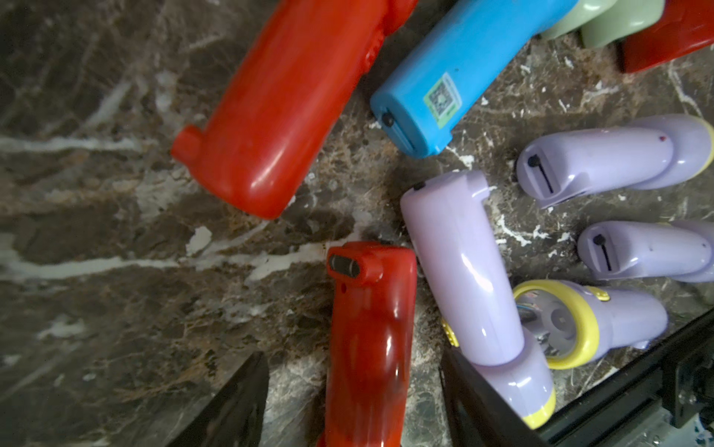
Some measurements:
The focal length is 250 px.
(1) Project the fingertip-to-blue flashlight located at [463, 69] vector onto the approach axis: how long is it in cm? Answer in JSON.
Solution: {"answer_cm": 5.8}
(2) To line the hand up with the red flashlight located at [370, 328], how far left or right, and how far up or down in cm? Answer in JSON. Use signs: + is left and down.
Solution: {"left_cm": -0.7, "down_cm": -0.8}
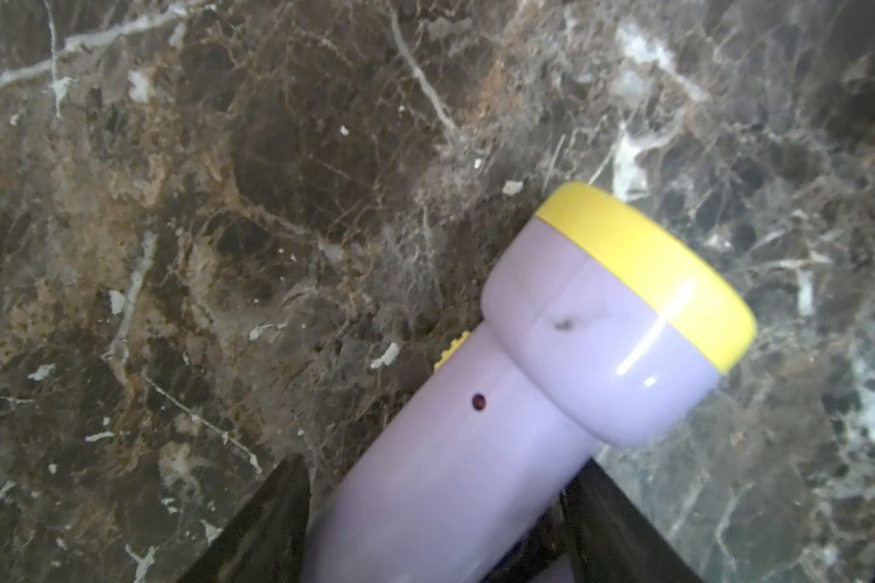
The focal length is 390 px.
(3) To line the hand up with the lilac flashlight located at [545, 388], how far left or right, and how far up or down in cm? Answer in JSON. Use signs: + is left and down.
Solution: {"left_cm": -2.0, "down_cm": -3.6}
